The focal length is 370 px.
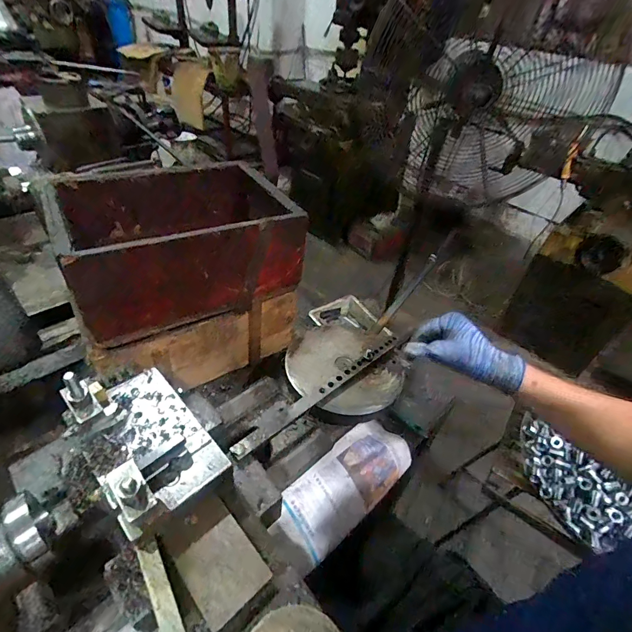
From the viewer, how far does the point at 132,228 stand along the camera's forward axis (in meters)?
0.705

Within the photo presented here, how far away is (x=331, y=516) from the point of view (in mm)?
553

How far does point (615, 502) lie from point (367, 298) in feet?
5.469

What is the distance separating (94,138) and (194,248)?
76.8 centimetres

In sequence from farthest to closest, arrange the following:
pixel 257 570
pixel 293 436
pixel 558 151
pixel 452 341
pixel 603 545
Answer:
pixel 558 151 → pixel 603 545 → pixel 293 436 → pixel 452 341 → pixel 257 570

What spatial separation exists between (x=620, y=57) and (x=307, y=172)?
65.90 inches

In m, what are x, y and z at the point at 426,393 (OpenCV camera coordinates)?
(0.227, 0.158, 0.766)

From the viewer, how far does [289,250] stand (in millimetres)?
636

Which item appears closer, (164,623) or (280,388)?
(164,623)

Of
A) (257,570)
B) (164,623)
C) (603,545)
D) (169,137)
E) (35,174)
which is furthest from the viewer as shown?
(169,137)

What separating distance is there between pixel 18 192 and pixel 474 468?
1.575 metres

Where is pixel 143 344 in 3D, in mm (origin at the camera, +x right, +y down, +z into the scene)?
(-268, 44, 581)

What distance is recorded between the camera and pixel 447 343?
1.471 feet

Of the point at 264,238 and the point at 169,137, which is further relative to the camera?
the point at 169,137

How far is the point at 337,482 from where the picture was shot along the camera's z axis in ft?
1.891

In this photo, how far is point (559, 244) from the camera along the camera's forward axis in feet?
5.758

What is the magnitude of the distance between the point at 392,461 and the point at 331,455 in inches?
4.10

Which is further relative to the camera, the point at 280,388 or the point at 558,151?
the point at 558,151

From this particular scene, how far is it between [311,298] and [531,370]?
0.603 metres

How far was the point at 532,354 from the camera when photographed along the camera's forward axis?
2084 millimetres

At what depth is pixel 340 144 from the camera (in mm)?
1753

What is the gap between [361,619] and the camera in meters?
0.502

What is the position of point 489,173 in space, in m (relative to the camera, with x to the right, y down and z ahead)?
(0.839, -0.688, 1.803)
